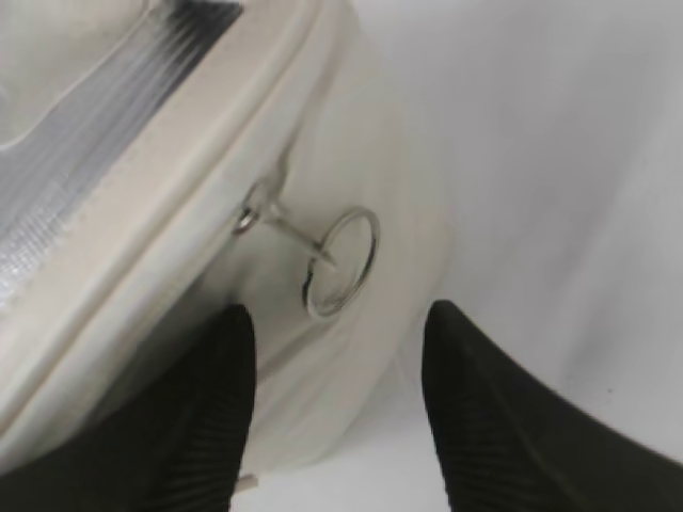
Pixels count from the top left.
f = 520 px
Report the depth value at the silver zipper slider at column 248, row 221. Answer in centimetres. around 10.4 cm
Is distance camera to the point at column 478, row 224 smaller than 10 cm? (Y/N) N
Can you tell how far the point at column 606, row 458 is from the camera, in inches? around 2.5 in
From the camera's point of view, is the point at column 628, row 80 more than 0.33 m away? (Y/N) N
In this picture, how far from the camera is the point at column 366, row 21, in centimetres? around 24.5 cm
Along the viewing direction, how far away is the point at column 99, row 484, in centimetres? around 5.9 cm
